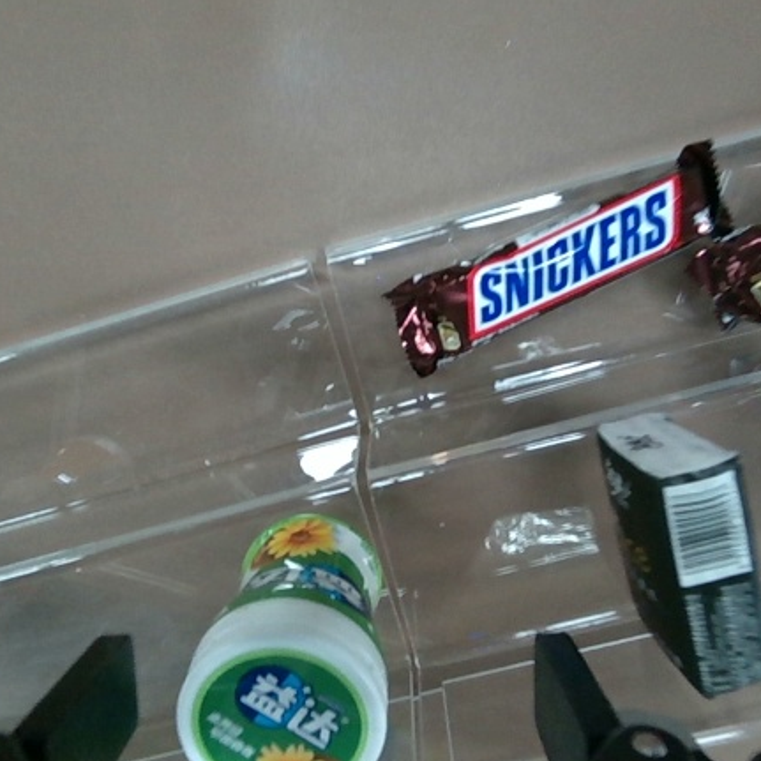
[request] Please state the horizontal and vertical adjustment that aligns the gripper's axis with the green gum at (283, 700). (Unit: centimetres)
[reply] Shift 1.6 centimetres left and 2.4 centimetres down.
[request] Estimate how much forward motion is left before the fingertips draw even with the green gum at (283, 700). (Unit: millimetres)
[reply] 16 millimetres more.
